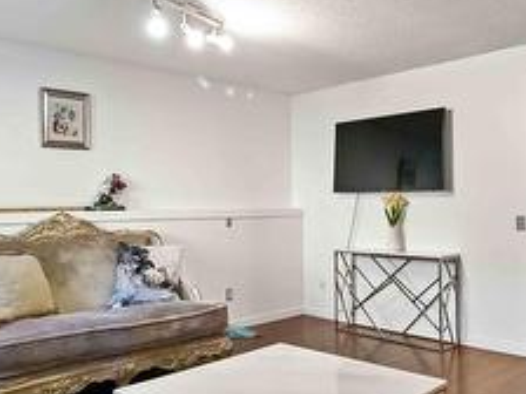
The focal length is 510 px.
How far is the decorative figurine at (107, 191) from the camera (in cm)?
400.0
